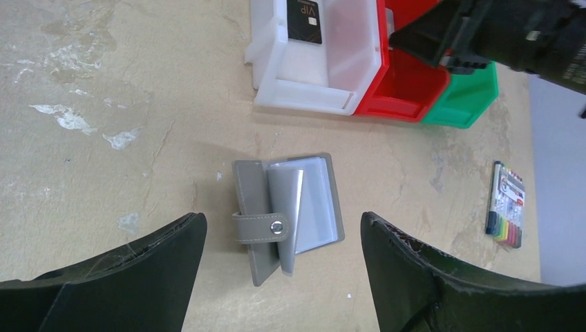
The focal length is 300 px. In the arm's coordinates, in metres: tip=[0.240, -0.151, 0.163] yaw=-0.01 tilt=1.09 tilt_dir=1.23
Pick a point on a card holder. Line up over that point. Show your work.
Card holder: at (298, 216)
Spot straight below the gripper: (203, 218)
Error right in the image ≈ 0.066 m
Error up in the image ≈ 0.003 m
Image right, in the arm's axes = (cos(yaw), sin(yaw)) = (cos(-0.01), sin(-0.01)) = (1.000, -0.010)
Image up, in the arm's axes = (-sin(yaw), cos(yaw)) = (0.010, 1.000)
Move = error right × image right + error up × image up = 0.066 × (1.000, -0.010) + 0.003 × (0.010, 1.000) = (0.066, 0.002) m
Target = tip + move = (0.240, -0.151) + (0.066, 0.002) = (0.306, -0.149) m
Length of the move = √(0.066² + 0.002²) = 0.066 m
Already lined up (within 0.02 m)? 0.066 ≥ 0.02, so no
